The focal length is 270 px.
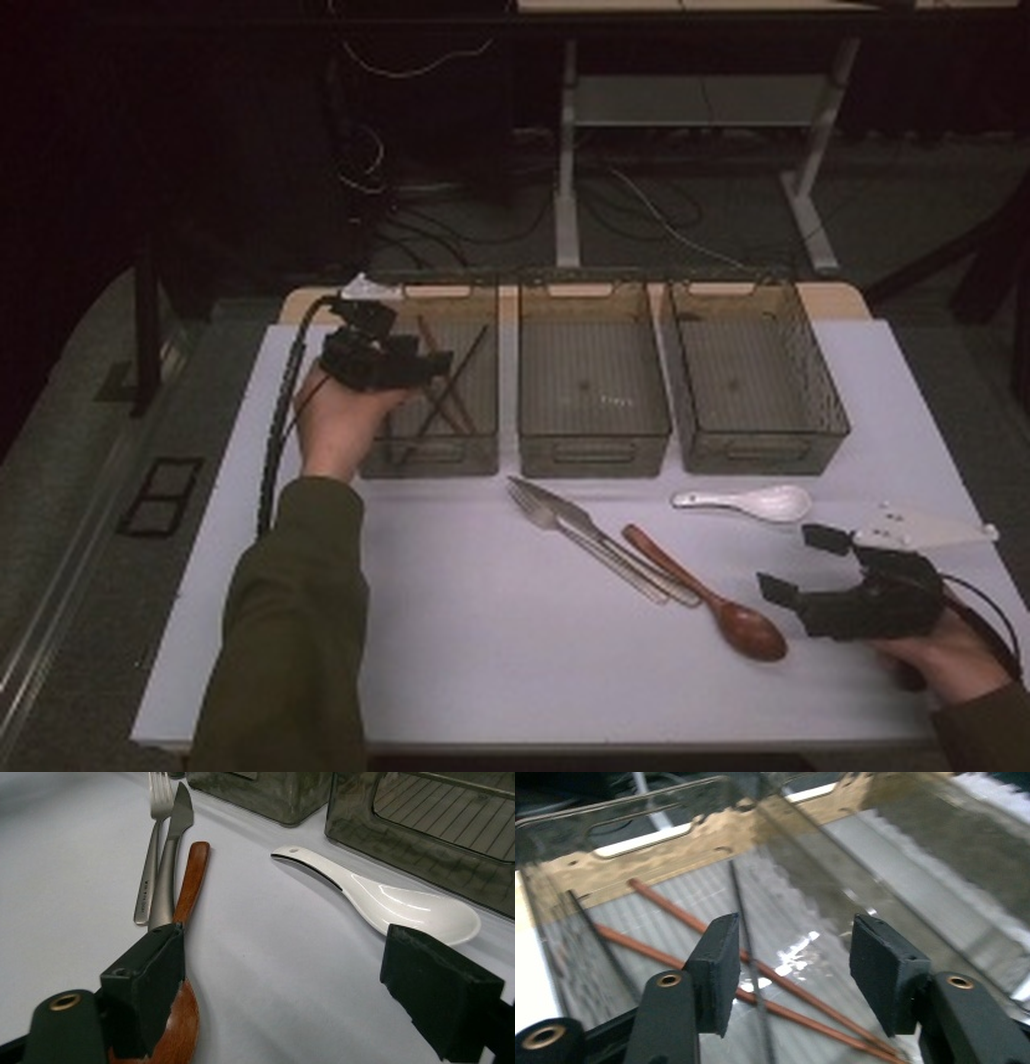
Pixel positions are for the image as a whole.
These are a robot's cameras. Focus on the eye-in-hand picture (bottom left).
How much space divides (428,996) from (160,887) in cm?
16.7

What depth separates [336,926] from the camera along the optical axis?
158 millimetres

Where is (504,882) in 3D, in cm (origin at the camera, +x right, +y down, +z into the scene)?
(13.0, -1.9, 14.1)

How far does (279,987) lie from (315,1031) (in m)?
0.027

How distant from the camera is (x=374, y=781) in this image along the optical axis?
0.516ft

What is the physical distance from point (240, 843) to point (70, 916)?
13.4cm

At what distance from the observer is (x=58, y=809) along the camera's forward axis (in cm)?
29.3

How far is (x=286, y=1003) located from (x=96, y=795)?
0.324m

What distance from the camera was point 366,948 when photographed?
0.147 metres

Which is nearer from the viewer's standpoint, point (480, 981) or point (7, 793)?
point (480, 981)

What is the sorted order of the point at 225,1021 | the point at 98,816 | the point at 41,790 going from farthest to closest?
the point at 41,790
the point at 98,816
the point at 225,1021

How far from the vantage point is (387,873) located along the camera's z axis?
0.183 meters

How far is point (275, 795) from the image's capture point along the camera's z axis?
215mm

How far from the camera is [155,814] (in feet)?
0.853

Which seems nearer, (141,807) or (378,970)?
(378,970)

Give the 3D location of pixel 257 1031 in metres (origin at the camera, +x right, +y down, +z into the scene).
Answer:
(0.000, 0.052, 0.125)

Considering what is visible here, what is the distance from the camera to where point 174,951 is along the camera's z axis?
0.087 meters
